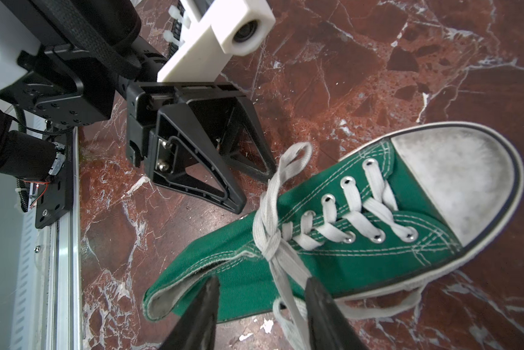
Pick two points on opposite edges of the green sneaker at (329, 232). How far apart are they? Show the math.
Real size ≈ 12.0 cm
Edge pixels: (278, 170), (396, 313)
Size in the image = √((396 - 278)² + (313 - 170)²) = 185 px
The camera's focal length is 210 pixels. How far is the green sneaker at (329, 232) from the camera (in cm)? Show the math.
Distance from the camera = focal length × real size / size in the image = 210 × 12.0 / 185 = 13.6 cm
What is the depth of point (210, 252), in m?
0.156
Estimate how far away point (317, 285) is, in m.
0.084
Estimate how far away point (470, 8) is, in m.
0.184
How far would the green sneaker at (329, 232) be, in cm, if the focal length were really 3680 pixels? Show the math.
Distance from the camera = focal length × real size / size in the image = 3680 × 12.0 / 185 = 238.7 cm
